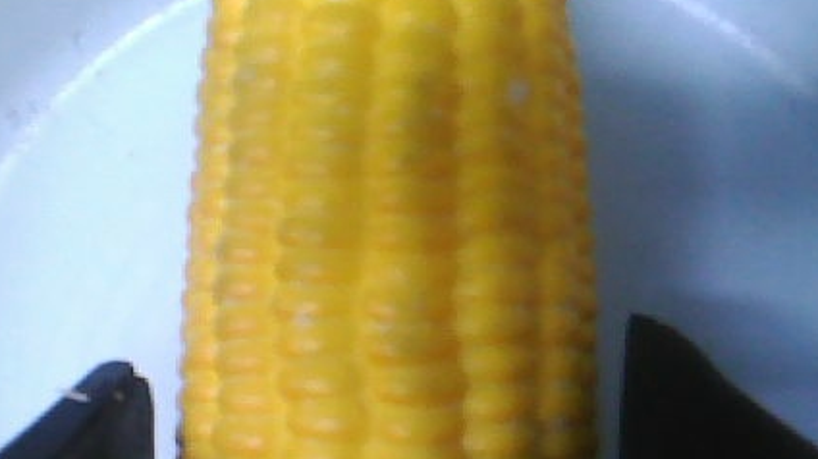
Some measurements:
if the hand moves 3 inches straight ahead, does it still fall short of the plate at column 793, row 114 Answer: No
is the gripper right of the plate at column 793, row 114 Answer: No
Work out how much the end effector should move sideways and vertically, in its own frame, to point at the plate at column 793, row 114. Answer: 2.3 inches right, then 1.1 inches up
